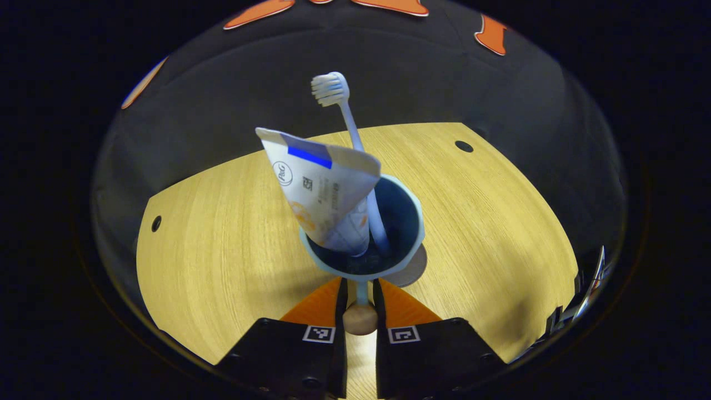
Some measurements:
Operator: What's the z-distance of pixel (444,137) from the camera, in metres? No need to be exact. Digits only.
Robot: 0.44
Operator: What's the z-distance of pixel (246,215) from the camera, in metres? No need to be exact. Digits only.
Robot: 0.29
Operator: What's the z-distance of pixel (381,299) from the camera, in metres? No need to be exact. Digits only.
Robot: 0.10
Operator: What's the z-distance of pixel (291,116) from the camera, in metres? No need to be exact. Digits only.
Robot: 0.32
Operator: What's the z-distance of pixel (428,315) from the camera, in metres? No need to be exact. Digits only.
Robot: 0.08
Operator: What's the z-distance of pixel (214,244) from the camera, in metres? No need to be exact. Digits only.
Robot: 0.24
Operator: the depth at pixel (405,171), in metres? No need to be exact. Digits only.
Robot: 0.35
